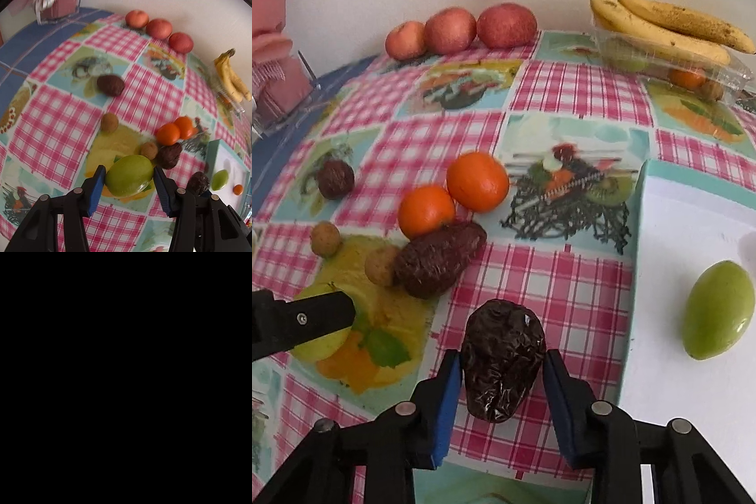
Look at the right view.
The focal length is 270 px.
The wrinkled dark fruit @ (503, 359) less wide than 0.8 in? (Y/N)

N

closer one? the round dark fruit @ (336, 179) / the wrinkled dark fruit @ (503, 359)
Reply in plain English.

The wrinkled dark fruit is nearer.

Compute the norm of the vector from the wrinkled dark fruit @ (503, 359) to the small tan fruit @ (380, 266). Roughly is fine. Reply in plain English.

Looks like 4 in.

